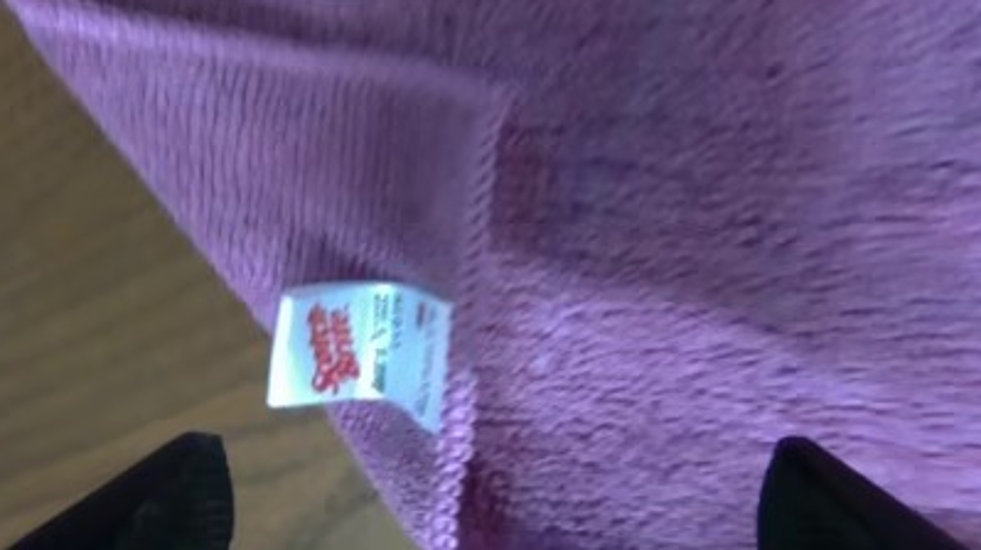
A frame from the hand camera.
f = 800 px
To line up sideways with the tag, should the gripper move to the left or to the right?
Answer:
Left.
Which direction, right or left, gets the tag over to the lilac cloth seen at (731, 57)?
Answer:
Right.
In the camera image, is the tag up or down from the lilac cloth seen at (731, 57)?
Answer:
Down.
